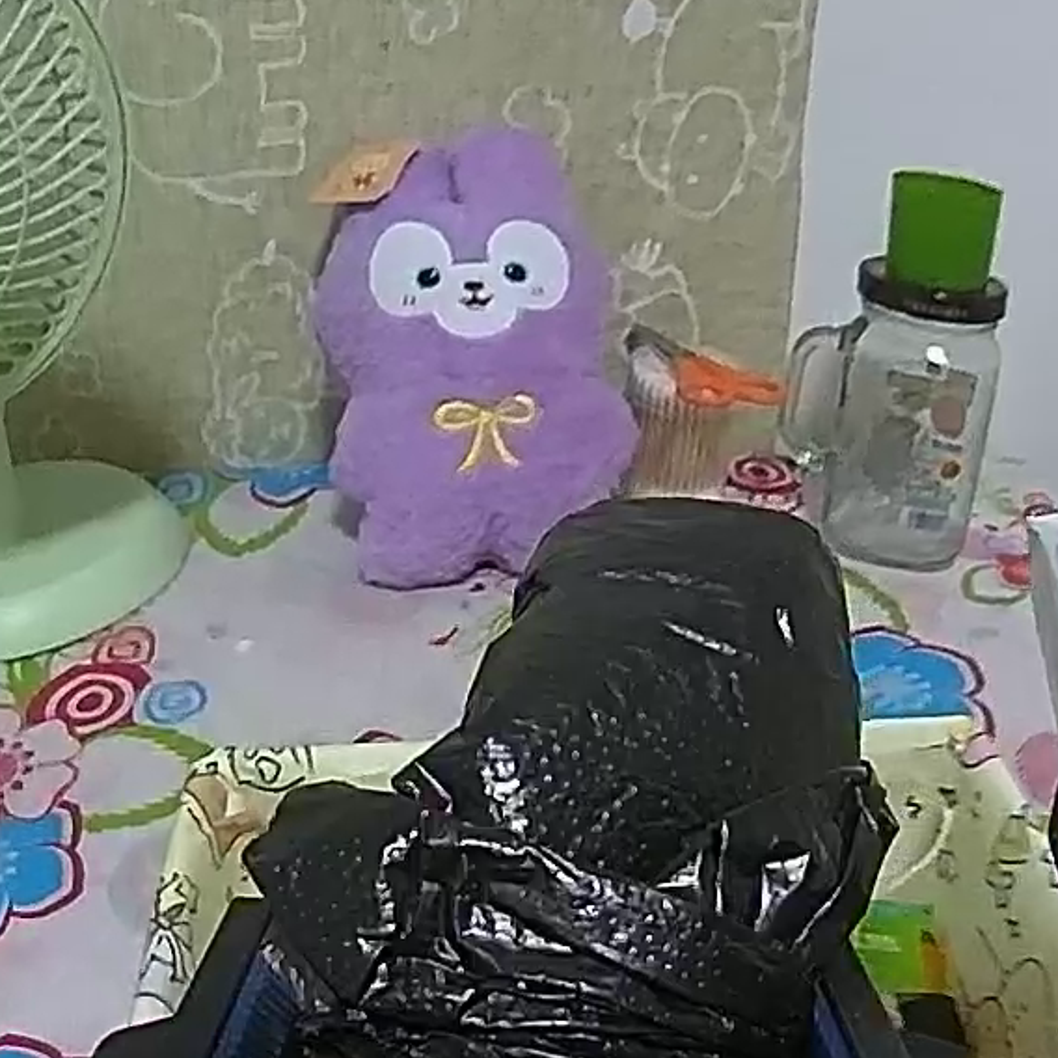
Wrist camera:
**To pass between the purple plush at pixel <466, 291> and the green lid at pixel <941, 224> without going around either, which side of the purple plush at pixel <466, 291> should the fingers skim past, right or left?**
right

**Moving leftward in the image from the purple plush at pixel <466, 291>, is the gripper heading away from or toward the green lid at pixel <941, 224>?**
away from

